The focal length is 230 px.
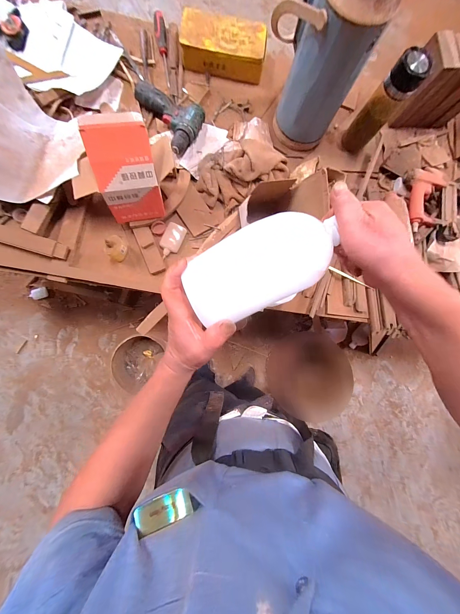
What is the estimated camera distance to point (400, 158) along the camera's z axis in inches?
27.56

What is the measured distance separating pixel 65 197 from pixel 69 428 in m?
1.128

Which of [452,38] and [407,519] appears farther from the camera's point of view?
[407,519]

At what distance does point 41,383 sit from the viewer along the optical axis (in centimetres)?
116.2

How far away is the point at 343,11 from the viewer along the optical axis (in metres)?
0.409

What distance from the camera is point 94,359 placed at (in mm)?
1228

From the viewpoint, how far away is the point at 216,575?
6.41 inches

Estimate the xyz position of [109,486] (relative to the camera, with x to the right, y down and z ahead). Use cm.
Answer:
(-14.1, 21.0, 27.6)

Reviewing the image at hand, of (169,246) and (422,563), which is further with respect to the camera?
(169,246)

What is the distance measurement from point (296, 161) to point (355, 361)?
1.142 metres

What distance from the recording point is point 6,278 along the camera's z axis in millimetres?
1181

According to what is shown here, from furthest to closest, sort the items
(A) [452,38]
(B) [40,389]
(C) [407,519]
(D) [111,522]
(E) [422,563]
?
(C) [407,519]
(B) [40,389]
(A) [452,38]
(D) [111,522]
(E) [422,563]

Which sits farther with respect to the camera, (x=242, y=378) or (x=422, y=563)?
(x=242, y=378)

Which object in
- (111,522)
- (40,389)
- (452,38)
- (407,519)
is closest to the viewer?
(111,522)

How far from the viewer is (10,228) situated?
583 mm

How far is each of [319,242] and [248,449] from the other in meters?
0.291

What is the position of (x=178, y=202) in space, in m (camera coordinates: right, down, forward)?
(-0.138, -0.283, 0.633)

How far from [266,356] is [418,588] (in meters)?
1.153

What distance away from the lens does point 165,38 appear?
66.1 centimetres

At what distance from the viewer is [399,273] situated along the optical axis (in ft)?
0.759

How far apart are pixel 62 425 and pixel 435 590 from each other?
1442 mm

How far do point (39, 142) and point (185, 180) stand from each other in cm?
36.4

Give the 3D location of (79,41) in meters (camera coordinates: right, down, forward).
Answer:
(-0.392, -0.691, 0.610)
